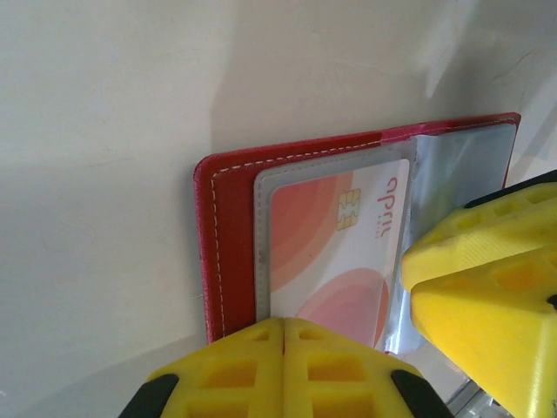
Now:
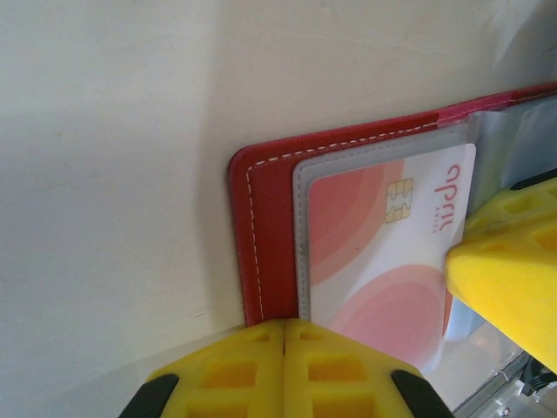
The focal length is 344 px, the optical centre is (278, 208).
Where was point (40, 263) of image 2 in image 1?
[84, 233]
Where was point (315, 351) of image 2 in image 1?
on the gripper
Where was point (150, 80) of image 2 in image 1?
[184, 84]
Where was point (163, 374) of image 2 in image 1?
on the gripper
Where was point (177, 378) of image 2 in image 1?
on the gripper
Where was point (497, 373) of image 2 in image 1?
[469, 380]
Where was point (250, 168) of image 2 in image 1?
moved
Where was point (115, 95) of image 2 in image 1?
[157, 94]
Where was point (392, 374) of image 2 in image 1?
on the gripper
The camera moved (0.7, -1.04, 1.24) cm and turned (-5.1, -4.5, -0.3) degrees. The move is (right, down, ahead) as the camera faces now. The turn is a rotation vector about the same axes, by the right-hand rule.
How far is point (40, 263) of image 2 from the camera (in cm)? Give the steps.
In image 1: (84, 233)
Lens distortion: small
With the camera's turn undone = (84, 233) rotated by (5.1, 4.5, 0.3) degrees = (119, 201)
Shift in x = 119 - 40 = 79 px
Pixels from centre = 119 - 278 = -159 px
Depth = (focal length * move right - pixels from centre * move ahead) / shift = (344 * 0.7 - (-159) * 1.24) / 79 = (240.8 - (-197.16)) / 79 = 437.96 / 79 = 5.5 cm
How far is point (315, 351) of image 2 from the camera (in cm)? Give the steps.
In image 1: it moves with the camera, so can't triangulate
Depth: about 7.2 cm
